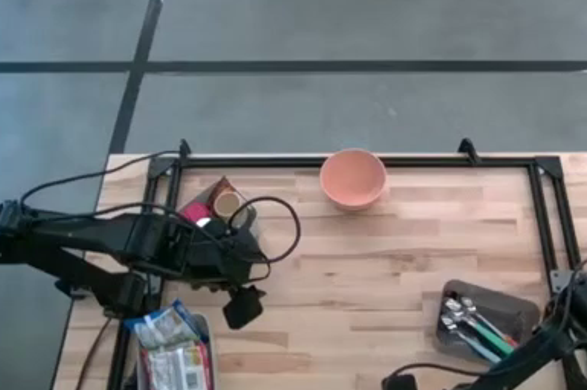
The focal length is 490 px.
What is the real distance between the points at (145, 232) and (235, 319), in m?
0.202
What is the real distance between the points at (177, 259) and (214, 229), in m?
0.161
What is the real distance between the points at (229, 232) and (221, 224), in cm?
6.8
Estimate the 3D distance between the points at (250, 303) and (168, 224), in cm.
18.1
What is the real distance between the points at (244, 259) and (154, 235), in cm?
12.3
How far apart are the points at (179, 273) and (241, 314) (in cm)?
13.8
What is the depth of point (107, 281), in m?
0.875
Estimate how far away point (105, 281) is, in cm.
87.2
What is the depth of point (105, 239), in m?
0.637
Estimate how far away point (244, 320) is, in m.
0.754
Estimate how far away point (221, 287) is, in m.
0.773
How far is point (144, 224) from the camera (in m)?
0.640
